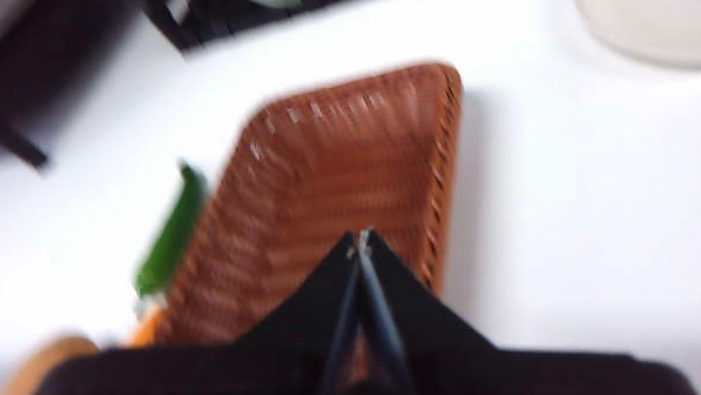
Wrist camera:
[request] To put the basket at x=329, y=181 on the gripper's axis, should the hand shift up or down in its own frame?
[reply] down
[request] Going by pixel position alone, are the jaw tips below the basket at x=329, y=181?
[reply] yes
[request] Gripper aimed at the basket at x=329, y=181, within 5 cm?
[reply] no
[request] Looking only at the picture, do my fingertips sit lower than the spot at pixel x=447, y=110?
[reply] yes
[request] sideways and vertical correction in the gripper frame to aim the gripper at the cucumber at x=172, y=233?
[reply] left: 16.7 cm / down: 17.4 cm
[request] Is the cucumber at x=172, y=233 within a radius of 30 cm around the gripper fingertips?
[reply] no
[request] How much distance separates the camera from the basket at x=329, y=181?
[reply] 45.5 cm
